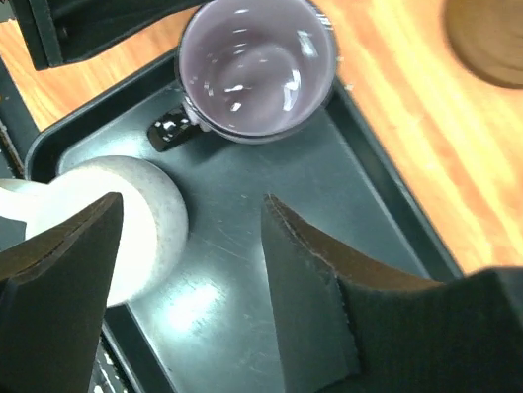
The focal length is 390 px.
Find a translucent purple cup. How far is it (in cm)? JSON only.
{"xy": [256, 55], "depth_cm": 28.9}
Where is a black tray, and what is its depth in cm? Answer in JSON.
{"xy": [200, 336], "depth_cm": 29.7}
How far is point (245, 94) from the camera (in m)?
0.29
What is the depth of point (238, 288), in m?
0.29
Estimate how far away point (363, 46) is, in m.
0.29
